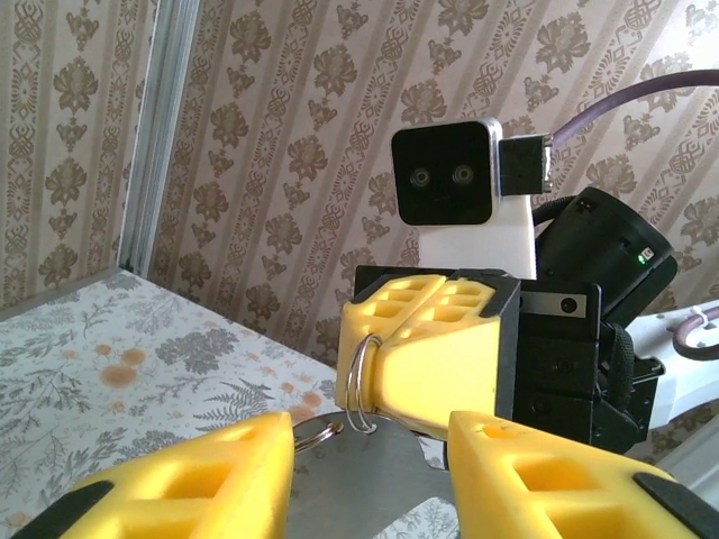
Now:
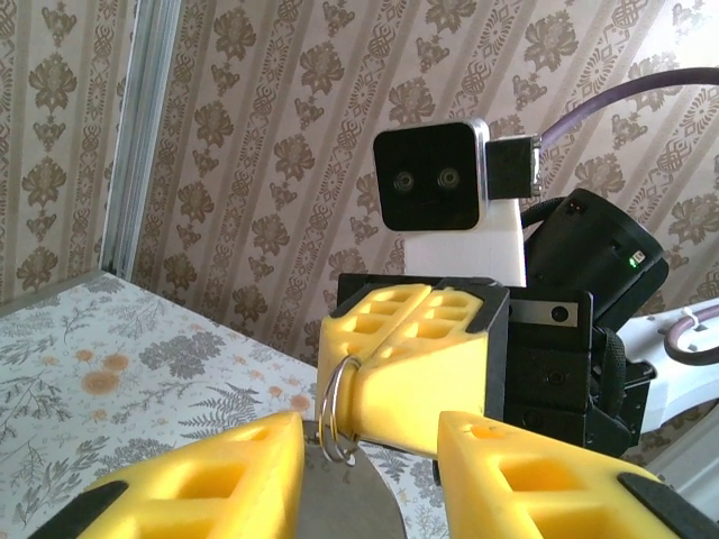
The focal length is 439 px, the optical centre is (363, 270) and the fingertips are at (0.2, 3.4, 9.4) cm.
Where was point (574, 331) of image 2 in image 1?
[583, 322]
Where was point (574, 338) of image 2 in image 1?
[583, 328]
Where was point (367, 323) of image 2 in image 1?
[386, 309]
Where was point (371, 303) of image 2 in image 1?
[389, 291]
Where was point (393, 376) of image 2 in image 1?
[412, 355]
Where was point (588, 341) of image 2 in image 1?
[595, 332]
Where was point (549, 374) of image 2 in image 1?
[558, 362]
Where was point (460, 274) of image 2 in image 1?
[473, 266]
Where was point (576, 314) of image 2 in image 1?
[585, 306]
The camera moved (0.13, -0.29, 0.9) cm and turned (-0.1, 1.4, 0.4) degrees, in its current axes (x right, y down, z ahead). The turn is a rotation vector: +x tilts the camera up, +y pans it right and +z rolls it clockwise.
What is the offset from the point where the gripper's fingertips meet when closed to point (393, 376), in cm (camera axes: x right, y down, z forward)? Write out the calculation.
Match in image 1: (412, 355)
Lens distortion: small
With the camera's turn undone = (412, 355) rotated by (0.1, -1.4, -0.4) degrees = (402, 354)
Parallax in y = 354 - 376 = -22 px
Pixels from centre = 354 - 270 = 84 px
Depth = (focal length × move down - pixels from centre × move ahead) / parallax = (439 × (-0.29) - 84 × 0.9) / (-22) = (-127.31 - 75.6) / (-22) = -202.91 / (-22) = 9.2 cm
Right of the camera = (x - centre x) × depth / focal length = (393 - 363) × 9.2 / 439 = 0.6 cm
Down from the camera = (y - centre y) × depth / focal length = (376 - 270) × 9.2 / 439 = 2.2 cm
From the fingertips = (right, down, depth) - fingertips = (0.6, 2.2, 9.2) - (0.2, 3.4, 9.4) = (0.4, -1.2, -0.2) cm
Would the fingertips close on that exact spot? maybe
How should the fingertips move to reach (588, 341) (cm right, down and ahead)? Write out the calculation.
Match in image 1: (595, 332)
Lens distortion: small
With the camera's turn undone = (595, 332) rotated by (0.1, -1.4, -0.4) degrees = (582, 329)
Parallax in y = 329 - 341 = -12 px
Pixels from centre = 329 - 270 = 59 px
Depth = (focal length × move down - pixels from centre × move ahead) / parallax = (439 × (-0.29) - 59 × 0.9) / (-12) = (-127.31 - 53.1) / (-12) = -180.41 / (-12) = 15.0 cm
Right of the camera = (x - centre x) × depth / focal length = (588 - 363) × 15.0 / 439 = 7.7 cm
Down from the camera = (y - centre y) × depth / focal length = (341 - 270) × 15.0 / 439 = 2.4 cm
From the fingertips = (right, down, depth) - fingertips = (7.7, 2.4, 15.0) - (0.2, 3.4, 9.4) = (7.5, -1.0, 5.6) cm
Would the fingertips close on that exact spot? no
